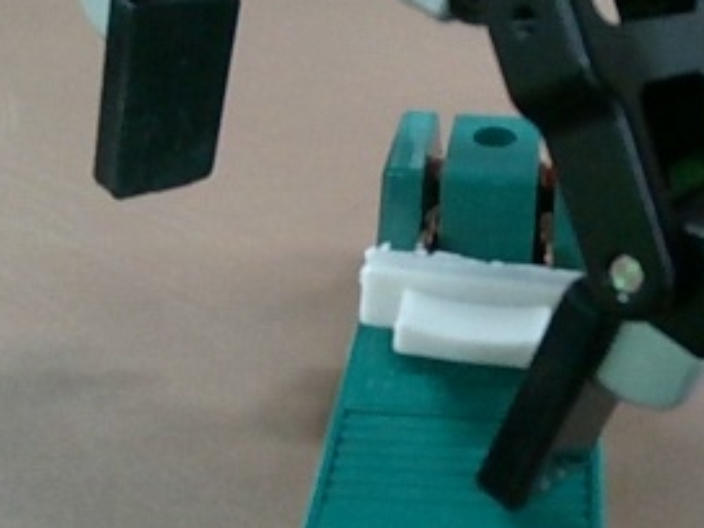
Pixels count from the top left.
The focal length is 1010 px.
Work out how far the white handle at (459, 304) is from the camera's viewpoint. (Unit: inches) 6.2 inches
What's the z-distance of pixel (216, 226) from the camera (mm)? 270 millimeters
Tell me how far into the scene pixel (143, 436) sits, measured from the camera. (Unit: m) 0.205 meters
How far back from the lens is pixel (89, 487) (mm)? 195 millimeters
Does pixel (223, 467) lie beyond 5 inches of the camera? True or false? true
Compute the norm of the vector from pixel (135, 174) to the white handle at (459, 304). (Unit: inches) 2.5 inches
